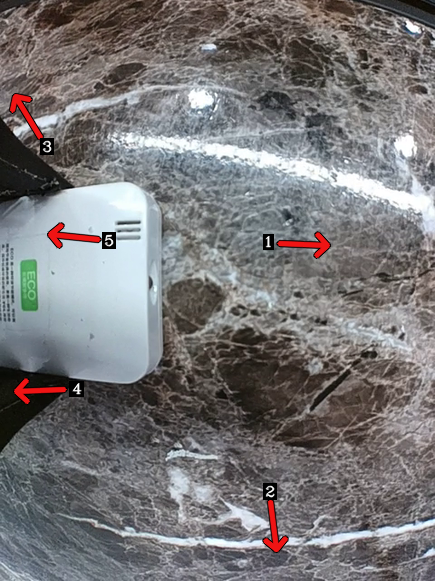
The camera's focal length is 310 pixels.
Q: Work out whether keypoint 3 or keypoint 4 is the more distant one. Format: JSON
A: {"answer": "keypoint 3"}
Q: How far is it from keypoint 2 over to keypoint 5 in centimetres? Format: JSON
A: {"answer_cm": 14.0}
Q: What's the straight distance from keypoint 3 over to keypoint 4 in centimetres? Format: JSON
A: {"answer_cm": 11.8}
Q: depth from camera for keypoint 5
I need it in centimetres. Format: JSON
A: {"answer_cm": 7.9}
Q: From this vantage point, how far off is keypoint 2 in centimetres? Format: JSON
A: {"answer_cm": 9.0}
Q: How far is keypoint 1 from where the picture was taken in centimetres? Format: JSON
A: {"answer_cm": 8.5}
